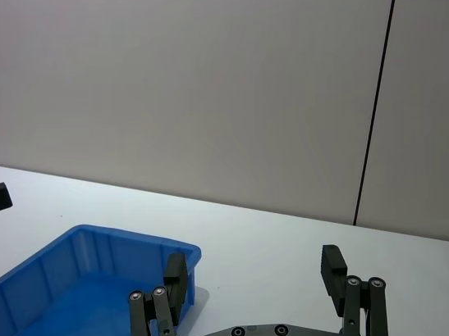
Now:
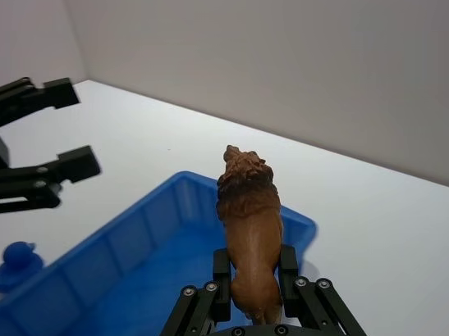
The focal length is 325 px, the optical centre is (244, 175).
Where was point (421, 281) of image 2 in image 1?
[288, 285]
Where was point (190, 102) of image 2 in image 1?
[81, 172]
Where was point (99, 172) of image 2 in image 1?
[10, 206]
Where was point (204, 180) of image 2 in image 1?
[102, 229]
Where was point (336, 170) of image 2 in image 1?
[218, 216]
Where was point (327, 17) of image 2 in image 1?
[196, 97]
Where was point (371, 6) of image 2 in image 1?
[226, 89]
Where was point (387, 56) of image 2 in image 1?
[243, 124]
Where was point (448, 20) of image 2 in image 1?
[277, 98]
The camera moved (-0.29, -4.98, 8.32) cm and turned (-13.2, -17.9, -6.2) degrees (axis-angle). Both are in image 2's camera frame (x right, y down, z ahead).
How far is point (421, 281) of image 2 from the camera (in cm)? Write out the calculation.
Same point in image 1: (288, 285)
Lens distortion: small
Without the rotation = (288, 285) rotated by (13.2, 17.9, 6.2) degrees = (385, 222)
Disparity in y = 222 - 281 = -59 px
Pixels from centre = 222 - 175 = 47 px
Depth = (focal length · move down - pixels from centre · move ahead) / disparity = (325 · (-4.98) - 47 · 8.32) / (-59) = (-1618.5 - 391.04) / (-59) = -2009.54 / (-59) = 34.1 cm
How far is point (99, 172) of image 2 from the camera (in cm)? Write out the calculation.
Same point in image 1: (10, 206)
Lens distortion: small
Without the rotation = (10, 206) rotated by (13.2, 17.9, 6.2) degrees = (140, 114)
Disparity in y = 114 - 172 = -58 px
Pixels from centre = 114 - 175 = -61 px
Depth = (focal length · move down - pixels from centre · move ahead) / disparity = (325 · (-4.98) - (-61) · 8.32) / (-58) = (-1618.5 - (-507.52)) / (-58) = -1110.98 / (-58) = 19.2 cm
